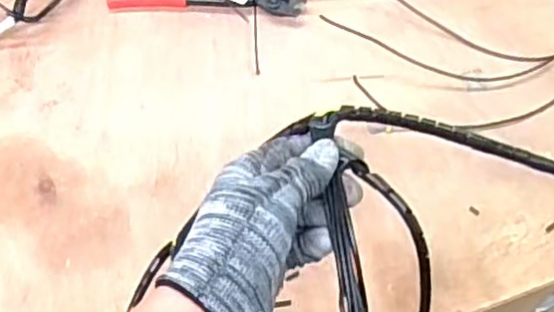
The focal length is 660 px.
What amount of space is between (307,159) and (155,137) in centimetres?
25.9

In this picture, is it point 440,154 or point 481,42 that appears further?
point 481,42

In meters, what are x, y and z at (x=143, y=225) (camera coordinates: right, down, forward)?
(-0.113, 0.059, 0.551)

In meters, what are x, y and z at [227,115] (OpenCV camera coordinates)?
(-0.046, -0.038, 0.611)

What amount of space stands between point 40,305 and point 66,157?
13.8cm

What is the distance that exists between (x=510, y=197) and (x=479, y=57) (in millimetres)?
154

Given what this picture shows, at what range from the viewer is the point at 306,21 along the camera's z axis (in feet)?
2.168

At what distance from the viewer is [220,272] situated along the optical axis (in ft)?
1.032

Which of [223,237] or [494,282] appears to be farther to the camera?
[494,282]

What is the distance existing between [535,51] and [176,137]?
35.7 cm

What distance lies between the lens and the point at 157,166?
1.908ft

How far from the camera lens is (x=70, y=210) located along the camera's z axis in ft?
1.818

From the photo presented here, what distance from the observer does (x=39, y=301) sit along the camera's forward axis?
513 mm

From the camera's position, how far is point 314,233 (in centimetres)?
39.3

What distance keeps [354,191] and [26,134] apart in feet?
1.124

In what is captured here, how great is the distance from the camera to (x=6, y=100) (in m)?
0.608

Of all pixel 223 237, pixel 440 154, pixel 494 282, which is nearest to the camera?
pixel 223 237

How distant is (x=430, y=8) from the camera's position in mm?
683

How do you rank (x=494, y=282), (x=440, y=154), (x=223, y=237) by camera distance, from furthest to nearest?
(x=440, y=154) → (x=494, y=282) → (x=223, y=237)

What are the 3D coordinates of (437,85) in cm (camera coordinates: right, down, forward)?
(15.1, -6.7, 63.2)

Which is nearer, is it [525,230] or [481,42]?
[525,230]

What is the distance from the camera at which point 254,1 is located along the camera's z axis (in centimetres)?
67.1

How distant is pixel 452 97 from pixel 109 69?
0.330m
